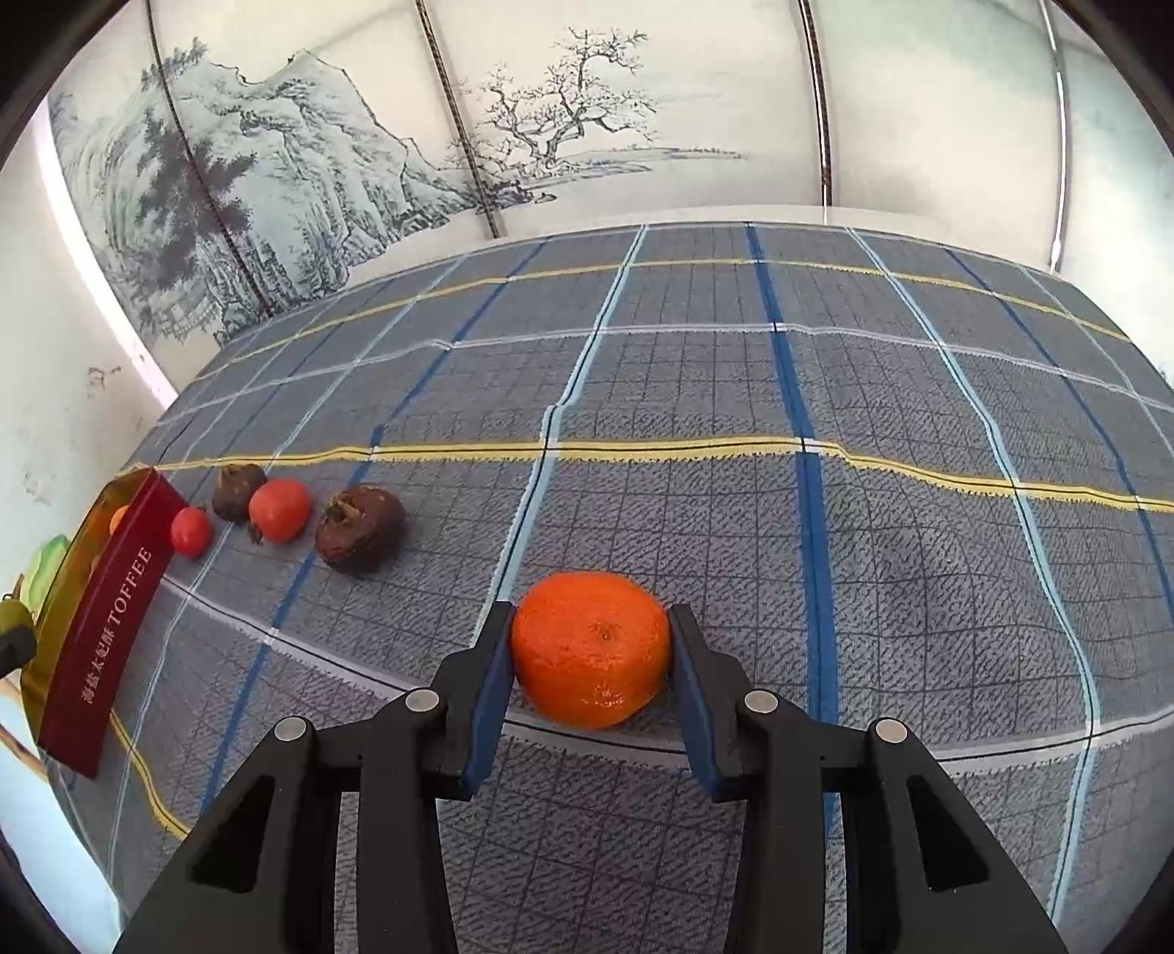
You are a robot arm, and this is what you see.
Which one's nearer, the dark brown wrinkled fruit at pixel column 360, row 528 or the orange at pixel column 588, row 637? Answer in a sentence.
Answer:
The dark brown wrinkled fruit at pixel column 360, row 528 and the orange at pixel column 588, row 637 differ in depth, and the closer of them is the orange.
gripper aperture needed for the orange at pixel column 588, row 637? (in centimeters) Answer in a sentence.
Answer:
Width-wise, the orange at pixel column 588, row 637 comes in at 3.8 centimeters.
